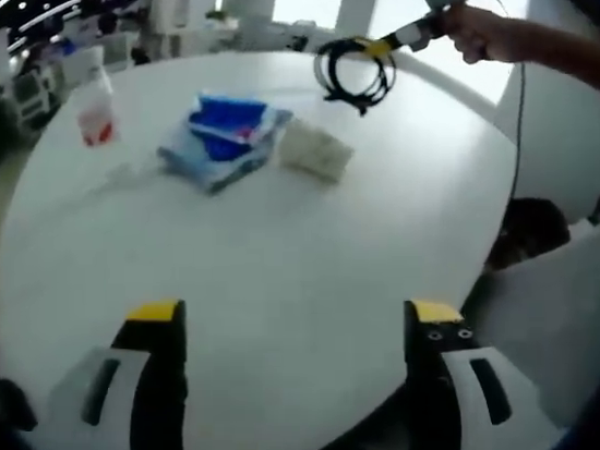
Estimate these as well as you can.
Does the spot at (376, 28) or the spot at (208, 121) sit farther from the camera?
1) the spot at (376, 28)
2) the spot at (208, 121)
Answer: 1
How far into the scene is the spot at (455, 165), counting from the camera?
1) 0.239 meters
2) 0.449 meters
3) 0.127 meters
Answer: 2
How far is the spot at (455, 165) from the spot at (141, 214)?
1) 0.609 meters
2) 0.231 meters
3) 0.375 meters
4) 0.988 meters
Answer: 1
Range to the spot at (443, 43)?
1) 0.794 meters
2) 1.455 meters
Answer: 2
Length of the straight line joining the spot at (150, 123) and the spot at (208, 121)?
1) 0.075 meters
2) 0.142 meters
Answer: 2
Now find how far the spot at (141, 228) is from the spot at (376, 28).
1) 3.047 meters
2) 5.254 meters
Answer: 1
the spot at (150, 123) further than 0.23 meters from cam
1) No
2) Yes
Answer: 2
